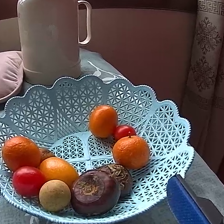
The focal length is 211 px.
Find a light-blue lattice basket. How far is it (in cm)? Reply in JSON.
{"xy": [84, 90], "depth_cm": 29.2}
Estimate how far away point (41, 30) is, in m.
0.353
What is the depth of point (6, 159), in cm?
18.4
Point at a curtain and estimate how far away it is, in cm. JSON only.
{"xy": [220, 49], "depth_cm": 64.2}
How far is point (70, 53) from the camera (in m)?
0.393
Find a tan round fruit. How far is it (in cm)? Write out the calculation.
Location: (54, 196)
Edges: (38, 198), (71, 194)
Apparent size = sqrt((71 - 38)^2 + (198 - 194)^2) = 33 px
True size: about 2.6 cm
Distance from the camera = focal length * true size / apparent size = 211 * 2.6 / 33 = 16.6 cm
